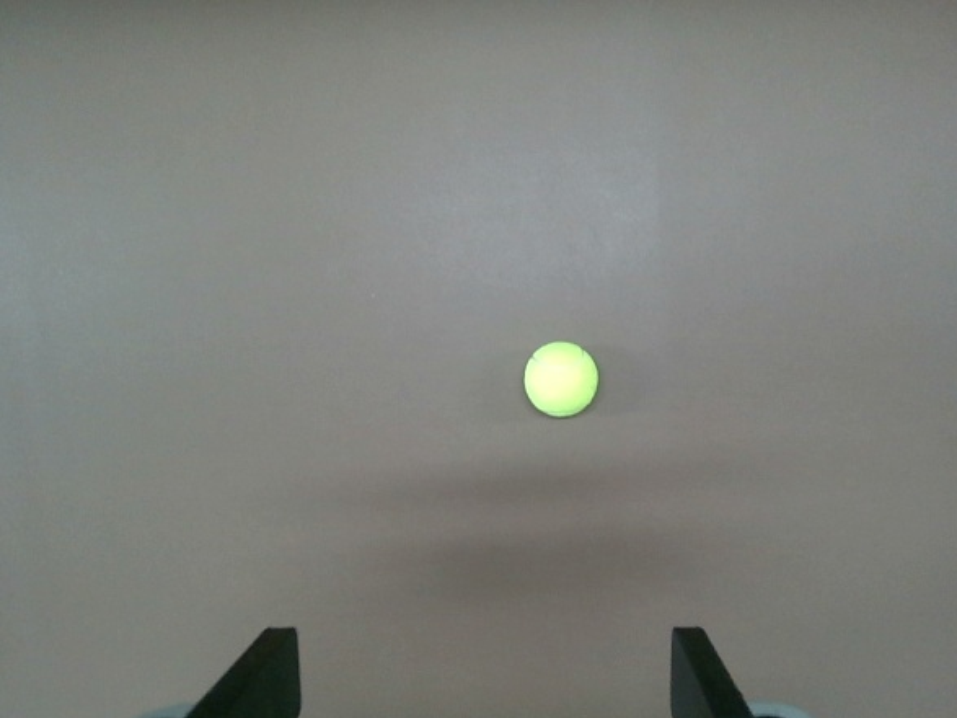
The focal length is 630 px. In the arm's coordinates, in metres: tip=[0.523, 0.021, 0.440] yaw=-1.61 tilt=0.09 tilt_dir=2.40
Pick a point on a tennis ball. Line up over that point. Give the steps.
Tennis ball: pixel (560, 371)
Spot straight below the gripper: (541, 397)
Offset right in the picture ≈ 0.016 m
Offset up in the picture ≈ 0.024 m
Picture right, in the arm's axes = (cos(yaw), sin(yaw)) = (cos(-1.61), sin(-1.61)) = (-0.039, -0.999)
Picture up, in the arm's axes = (-sin(yaw), cos(yaw)) = (0.999, -0.039)
Move = offset right × picture right + offset up × picture up = 0.016 × (-0.039, -0.999) + 0.024 × (0.999, -0.039) = (0.023, -0.017) m
Target = tip + move = (0.523, 0.021) + (0.023, -0.017) = (0.546, 0.004) m
Distance to move = √(0.023² + (-0.017)²) = 0.029 m
Lined up to begin with (within 0.02 m)? 0.029 ≥ 0.02, so no
